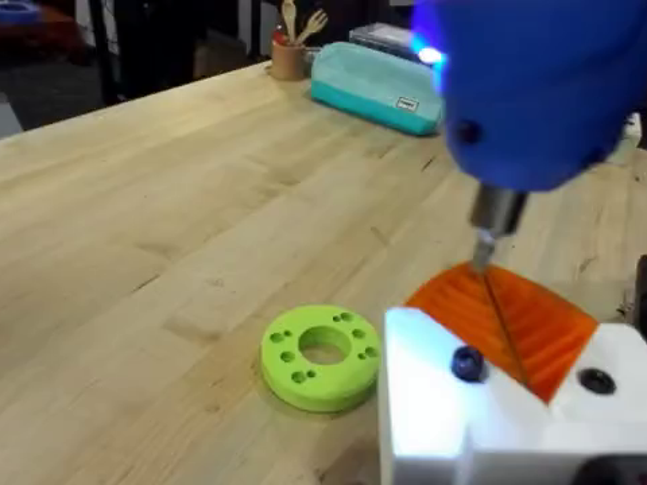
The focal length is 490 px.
Which is nearer to us in this shot, the point at (x=53, y=159) or the point at (x=414, y=74)?
=> point at (x=53, y=159)
Which is the closer of the two, the point at (x=42, y=158) or the point at (x=248, y=239)?
=> point at (x=248, y=239)
Quick sanity check: the point at (x=367, y=371) more than 0.8 m out from the camera?
=> no
